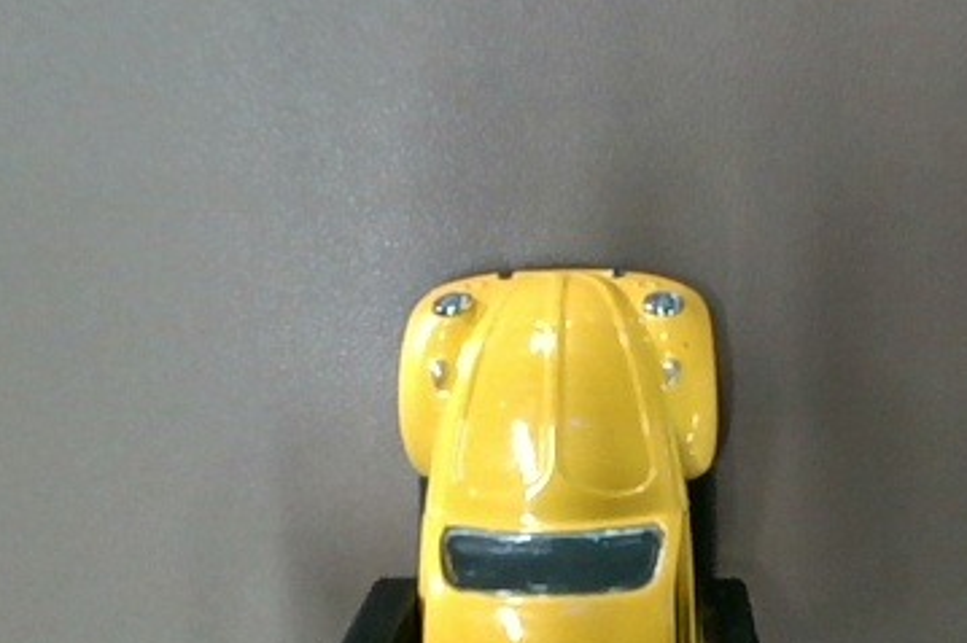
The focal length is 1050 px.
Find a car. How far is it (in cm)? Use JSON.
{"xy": [556, 388], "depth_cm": 13.9}
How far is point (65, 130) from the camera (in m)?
0.165
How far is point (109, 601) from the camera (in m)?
0.165
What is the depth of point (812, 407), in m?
0.165
